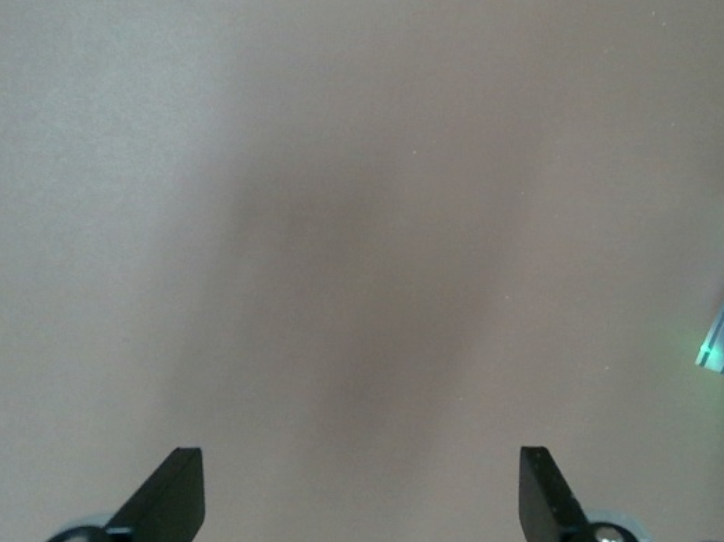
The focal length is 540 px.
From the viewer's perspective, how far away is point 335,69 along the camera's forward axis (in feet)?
1.292

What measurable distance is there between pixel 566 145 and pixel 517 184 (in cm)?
6.0

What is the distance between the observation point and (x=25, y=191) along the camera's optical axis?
1.175 ft

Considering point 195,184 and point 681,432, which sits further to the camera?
point 681,432

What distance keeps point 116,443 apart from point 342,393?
0.569 feet

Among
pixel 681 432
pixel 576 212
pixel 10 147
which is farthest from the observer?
pixel 681 432

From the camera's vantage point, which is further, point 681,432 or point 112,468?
point 681,432

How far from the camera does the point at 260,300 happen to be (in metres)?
0.419

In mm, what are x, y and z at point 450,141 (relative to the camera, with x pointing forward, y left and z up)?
(432, -73, 106)

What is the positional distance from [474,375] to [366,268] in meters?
0.150

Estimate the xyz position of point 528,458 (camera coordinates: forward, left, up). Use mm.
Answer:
(141, -44, -50)

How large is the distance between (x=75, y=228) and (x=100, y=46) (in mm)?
121

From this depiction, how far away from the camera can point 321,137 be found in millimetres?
402

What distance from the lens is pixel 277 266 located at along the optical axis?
0.416 metres

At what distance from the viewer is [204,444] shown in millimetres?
433

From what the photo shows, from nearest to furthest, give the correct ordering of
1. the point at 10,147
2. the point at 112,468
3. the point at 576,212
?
1. the point at 10,147
2. the point at 112,468
3. the point at 576,212

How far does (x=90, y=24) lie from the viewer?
346 mm

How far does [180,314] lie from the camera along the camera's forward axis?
0.404 metres

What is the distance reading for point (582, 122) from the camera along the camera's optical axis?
0.463 meters

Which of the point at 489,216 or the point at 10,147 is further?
the point at 489,216

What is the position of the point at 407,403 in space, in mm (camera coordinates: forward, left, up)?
(478, -41, -117)

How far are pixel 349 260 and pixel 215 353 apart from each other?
125 mm

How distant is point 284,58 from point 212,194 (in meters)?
0.110
